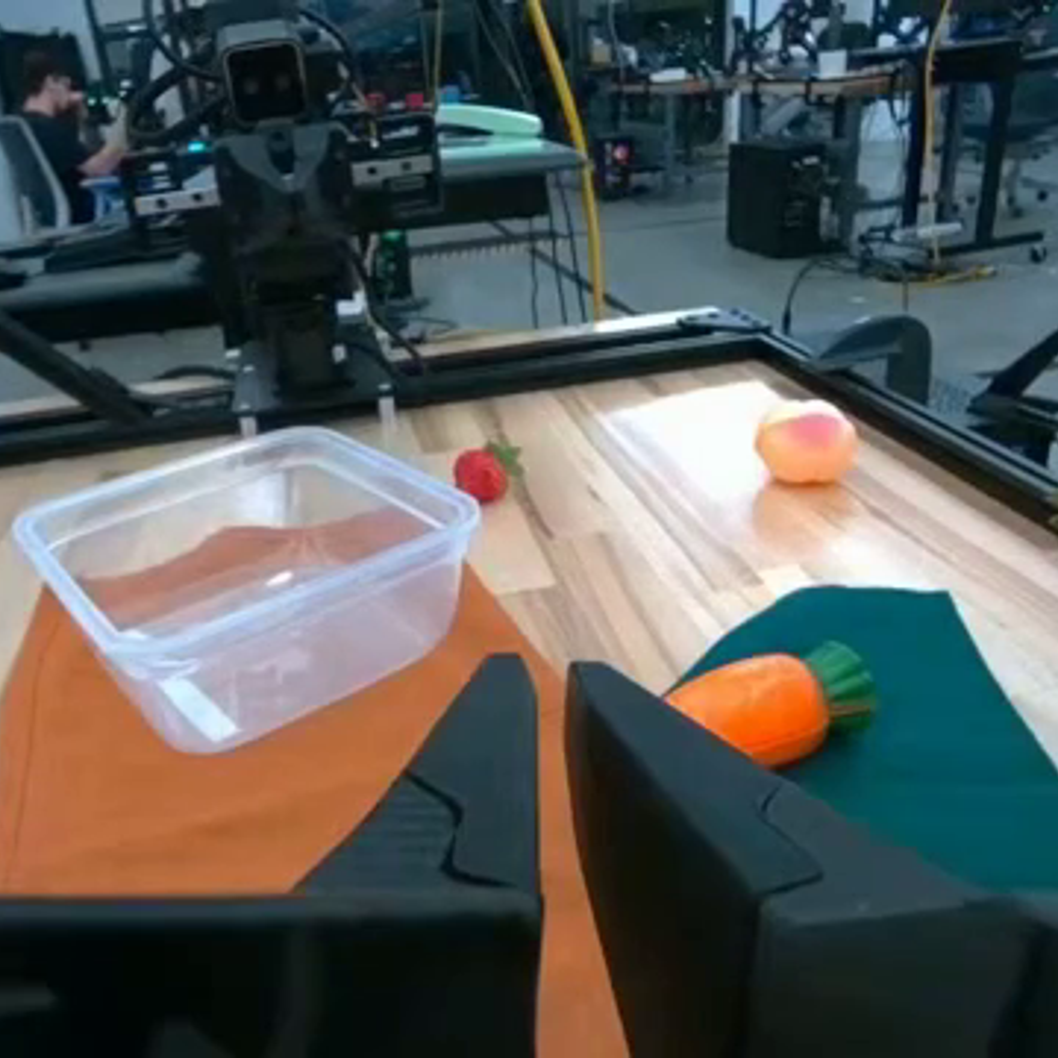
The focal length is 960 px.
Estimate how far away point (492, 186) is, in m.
1.01
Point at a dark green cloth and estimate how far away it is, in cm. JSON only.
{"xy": [938, 777], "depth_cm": 32.5}
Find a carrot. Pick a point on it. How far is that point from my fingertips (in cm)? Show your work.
Where the fingertips would meet: at (530, 700), depth ≈ 10.9 cm
Carrot: at (771, 703), depth ≈ 33.0 cm
Forward = object depth − fingertip depth = 33.0 − 10.9 = 22.1 cm
Right of the fingertips ≈ 10.5 cm
Down from the fingertips ≈ 3.9 cm
Distance = √(forward² + right² + down²) = √(22.1² + 10.5² + 3.9²) = 24.8 cm
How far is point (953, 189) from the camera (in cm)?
429.7
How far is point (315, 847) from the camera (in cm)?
32.8
